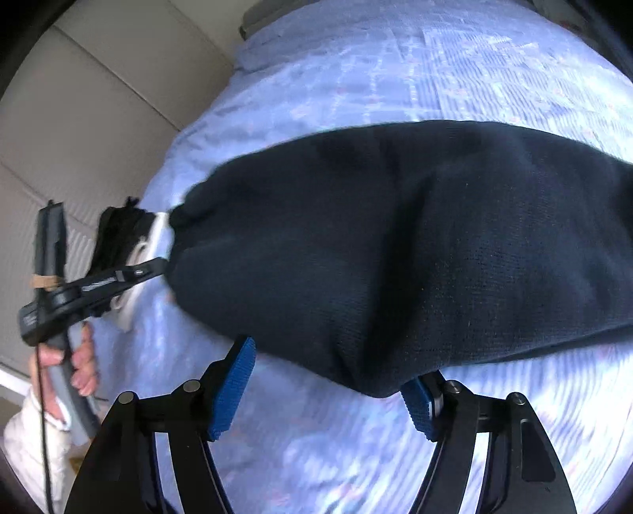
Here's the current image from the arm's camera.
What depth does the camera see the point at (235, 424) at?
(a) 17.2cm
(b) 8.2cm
(a)
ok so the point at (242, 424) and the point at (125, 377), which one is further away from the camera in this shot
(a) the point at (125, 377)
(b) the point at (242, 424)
(a)
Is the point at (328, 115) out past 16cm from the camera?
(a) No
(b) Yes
(b)
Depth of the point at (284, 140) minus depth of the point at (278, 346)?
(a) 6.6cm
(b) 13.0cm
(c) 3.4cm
(b)
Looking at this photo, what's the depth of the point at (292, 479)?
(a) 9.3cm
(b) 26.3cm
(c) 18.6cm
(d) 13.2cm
(d)
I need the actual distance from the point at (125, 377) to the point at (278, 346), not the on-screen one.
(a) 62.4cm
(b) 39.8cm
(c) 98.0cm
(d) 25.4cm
(b)
